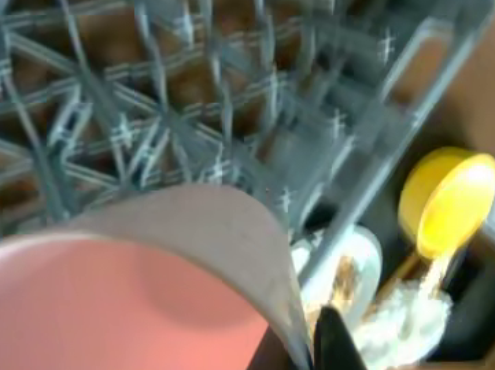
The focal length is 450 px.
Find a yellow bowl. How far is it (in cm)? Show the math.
Location: (449, 192)
Endpoints: (431, 258), (459, 149)
Apparent size = sqrt((459 - 431)**2 + (258 - 149)**2) = 113 px
Physical size ~ 12.6 cm
Depth = focal length * physical size / apparent size = 450 * 12.6 / 113 = 50.2 cm
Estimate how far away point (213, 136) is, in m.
0.31
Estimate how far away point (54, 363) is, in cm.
11.4
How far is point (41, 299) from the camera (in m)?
0.11
